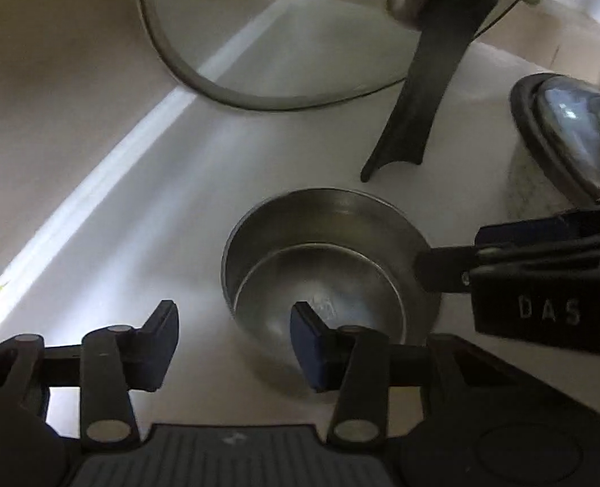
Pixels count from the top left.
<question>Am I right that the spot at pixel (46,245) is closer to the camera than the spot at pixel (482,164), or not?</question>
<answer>yes</answer>
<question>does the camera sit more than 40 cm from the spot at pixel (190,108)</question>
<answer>no</answer>
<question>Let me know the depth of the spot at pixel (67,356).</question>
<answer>8.2 cm</answer>
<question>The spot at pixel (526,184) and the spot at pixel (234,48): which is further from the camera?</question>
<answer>the spot at pixel (234,48)</answer>
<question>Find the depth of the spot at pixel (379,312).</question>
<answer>24.9 cm</answer>
